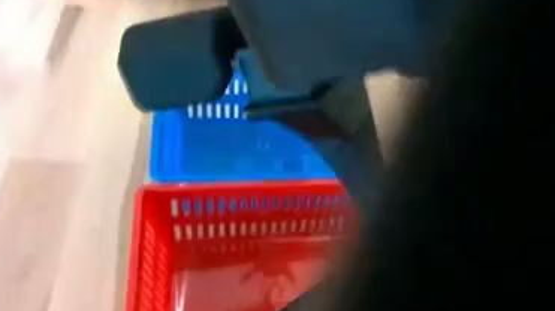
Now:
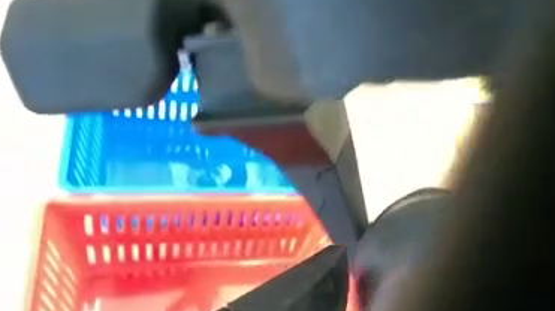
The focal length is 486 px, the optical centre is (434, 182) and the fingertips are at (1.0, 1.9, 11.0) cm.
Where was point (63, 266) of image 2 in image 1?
[157, 242]
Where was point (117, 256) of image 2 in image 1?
[197, 234]
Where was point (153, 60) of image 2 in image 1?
[215, 66]
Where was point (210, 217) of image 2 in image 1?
[270, 199]
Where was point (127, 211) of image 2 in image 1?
[204, 195]
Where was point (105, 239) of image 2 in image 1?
[187, 219]
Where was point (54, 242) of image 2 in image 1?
[150, 222]
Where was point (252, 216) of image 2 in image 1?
[304, 198]
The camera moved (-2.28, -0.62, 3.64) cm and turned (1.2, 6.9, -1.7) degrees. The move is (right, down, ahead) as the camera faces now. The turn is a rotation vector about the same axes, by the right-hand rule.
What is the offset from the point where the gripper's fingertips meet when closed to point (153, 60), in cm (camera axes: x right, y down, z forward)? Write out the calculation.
In image 1: (215, 66)
Lens distortion: small
Corrected for the turn = (215, 66) rotated by (-1.2, -6.9, 1.7) degrees = (145, 62)
Disparity in x = 145 − 153 = -8 px, too small to triangulate
Depth ≈ 11.4 cm
Right of the camera = (x − centre x) × depth ÷ focal length = (153 − 434) × 11.4 ÷ 486 = -6.6 cm
Down from the camera = (y − centre y) × depth ÷ focal length = (60 − 182) × 11.4 ÷ 486 = -2.9 cm
Offset = (right, down, depth) − fingertips = (-6.6, -2.9, 11.4) − (1.0, 1.9, 11.0) = (-7.6, -4.8, 0.4) cm
If I closed now, would that point be between the fingertips? no
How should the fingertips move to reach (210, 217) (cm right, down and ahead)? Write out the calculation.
In image 1: (270, 199)
Lens distortion: small
Corrected for the turn = (270, 199) rotated by (-1.2, -6.9, 1.7) degrees = (201, 204)
Disparity in y = 204 − 217 = -13 px
Pixels from centre = 204 − 182 = 22 px
Depth = (focal length × move down − pixels from centre × move ahead) ÷ disparity = (486 × (-0.62) − 22 × 3.64) ÷ (-13) = (-301.32 − 80.08) ÷ (-13) = -381.4 ÷ (-13) = 29.3 cm
Right of the camera = (x − centre x) × depth ÷ focal length = (210 − 434) × 29.3 ÷ 486 = -13.5 cm
Down from the camera = (y − centre y) × depth ÷ focal length = (217 − 182) × 29.3 ÷ 486 = 2.1 cm
Offset = (right, down, depth) − fingertips = (-13.5, 2.1, 29.3) − (1.0, 1.9, 11.0) = (-14.5, 0.2, 18.3) cm
If I closed now, would that point be between the fingertips? no
